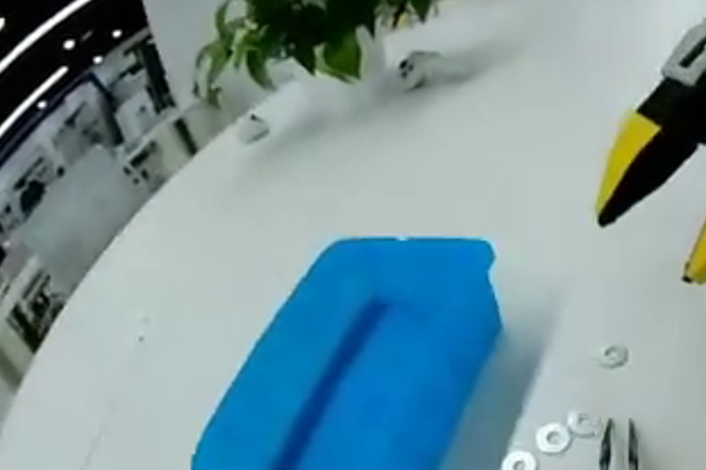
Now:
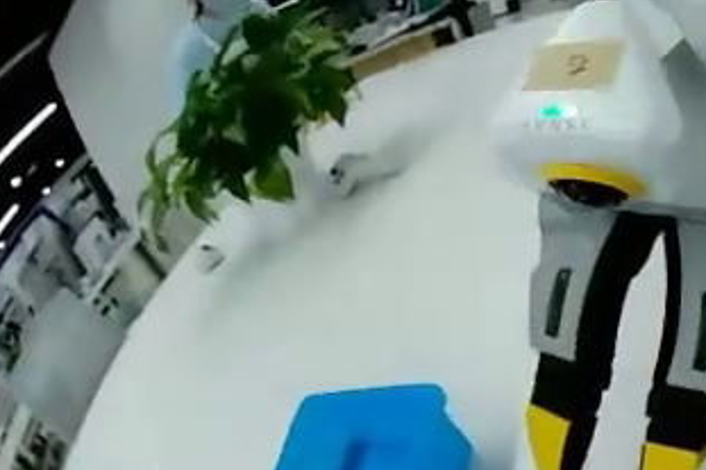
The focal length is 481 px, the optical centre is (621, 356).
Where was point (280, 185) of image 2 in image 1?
[348, 62]
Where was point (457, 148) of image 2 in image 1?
[533, 67]
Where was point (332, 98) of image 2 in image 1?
out of view
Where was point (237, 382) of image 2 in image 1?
[259, 240]
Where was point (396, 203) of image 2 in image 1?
[462, 102]
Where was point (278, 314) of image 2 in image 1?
[317, 183]
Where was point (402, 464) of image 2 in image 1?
[422, 332]
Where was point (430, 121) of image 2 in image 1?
[507, 41]
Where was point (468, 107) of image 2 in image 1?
[549, 36]
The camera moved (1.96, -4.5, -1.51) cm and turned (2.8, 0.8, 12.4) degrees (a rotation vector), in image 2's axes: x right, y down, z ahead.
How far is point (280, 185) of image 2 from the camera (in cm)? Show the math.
Same point in image 1: (348, 62)
Lens distortion: too large to triangulate
Estimated depth ≈ 48.9 cm
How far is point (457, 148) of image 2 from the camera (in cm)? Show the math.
Same point in image 1: (533, 67)
Lens distortion: too large to triangulate
Estimated depth ≈ 60.3 cm
